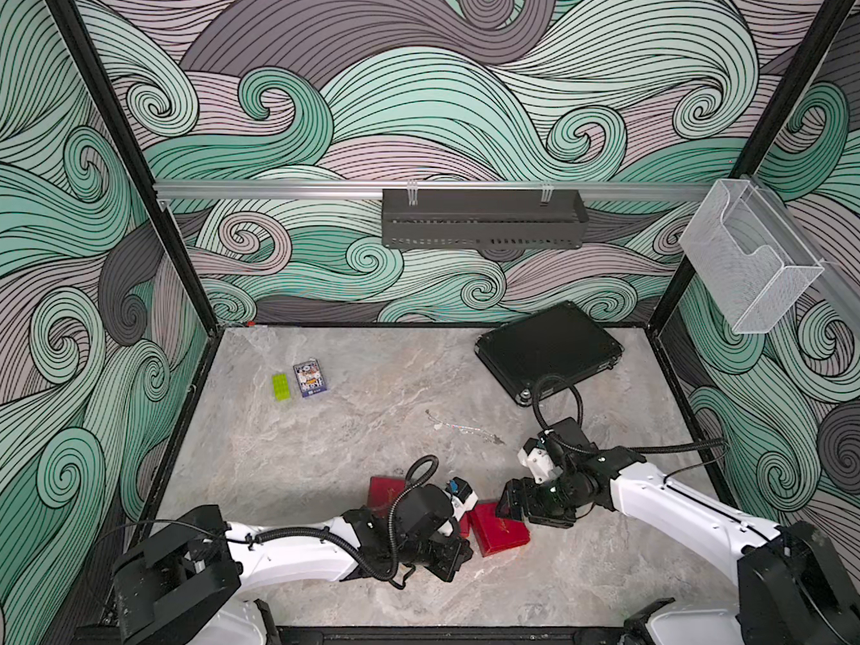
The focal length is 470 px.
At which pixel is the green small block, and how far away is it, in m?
(282, 388), 1.087 m
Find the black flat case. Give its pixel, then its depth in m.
(546, 346), 1.122 m
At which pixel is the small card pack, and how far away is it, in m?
(310, 377), 1.104 m
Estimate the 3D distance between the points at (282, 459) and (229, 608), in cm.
43.8
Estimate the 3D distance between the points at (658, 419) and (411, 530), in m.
0.70
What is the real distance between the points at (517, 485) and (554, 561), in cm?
18.6
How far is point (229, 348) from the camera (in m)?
1.18
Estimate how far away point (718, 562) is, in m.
0.48
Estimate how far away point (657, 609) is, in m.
0.66
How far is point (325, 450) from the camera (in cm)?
99.9
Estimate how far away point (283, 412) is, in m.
1.06
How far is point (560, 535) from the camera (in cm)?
88.1
